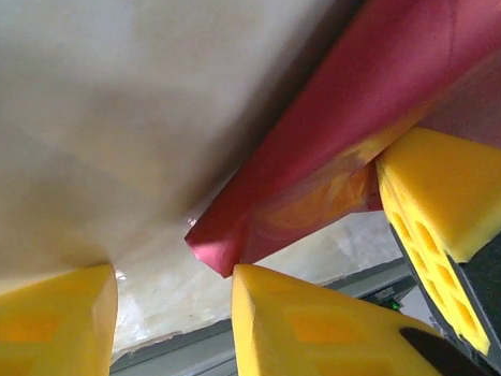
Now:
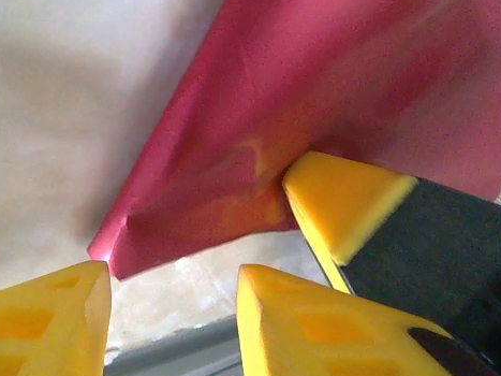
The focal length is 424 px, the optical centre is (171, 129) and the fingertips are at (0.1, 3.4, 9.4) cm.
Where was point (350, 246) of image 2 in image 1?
[473, 241]
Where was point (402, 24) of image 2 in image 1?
out of view
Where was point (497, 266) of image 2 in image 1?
out of view
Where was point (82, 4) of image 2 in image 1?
out of view
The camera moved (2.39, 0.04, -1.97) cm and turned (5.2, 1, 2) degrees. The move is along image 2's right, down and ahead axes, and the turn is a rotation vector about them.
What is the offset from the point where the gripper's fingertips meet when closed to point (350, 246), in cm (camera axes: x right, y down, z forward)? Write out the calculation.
Same point in image 1: (473, 241)
Lens distortion: small
Without the rotation = (473, 241) rotated by (-5.2, -1, -2) degrees = (474, 271)
Disparity in x = 474 − 350 = 124 px
Pixels from centre = 474 − 171 = 303 px
Depth = (focal length × move right − pixels from centre × move ahead) / disparity = (424 × 2.39 − 303 × (-1.97)) / 124 = (1013.36 − (-596.91)) / 124 = 1610.27 / 124 = 13.0 cm
Right of the camera = (x − centre x) × depth / focal length = (350 − 171) × 13.0 / 424 = 5.5 cm
Down from the camera = (y − centre y) × depth / focal length = (246 − 129) × 13.0 / 424 = 3.6 cm
From the fingertips = (right, down, depth) − fingertips = (5.5, 3.6, 13.0) − (0.1, 3.4, 9.4) = (5.4, 0.2, 3.6) cm
Between the fingers? no
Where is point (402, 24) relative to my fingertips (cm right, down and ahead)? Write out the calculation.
Same point in image 1: out of view, so can't triangulate
Depth ≈ 13.0 cm
Right of the camera = (x − centre x) × depth / focal length = (402 − 171) × 13.0 / 424 = 7.1 cm
Down from the camera = (y − centre y) × depth / focal length = (24 − 129) × 13.0 / 424 = -3.2 cm
From the fingertips = (right, down, depth) − fingertips = (7.1, -3.2, 13.0) − (0.1, 3.4, 9.4) = (7.0, -6.6, 3.6) cm
Between the fingers? no
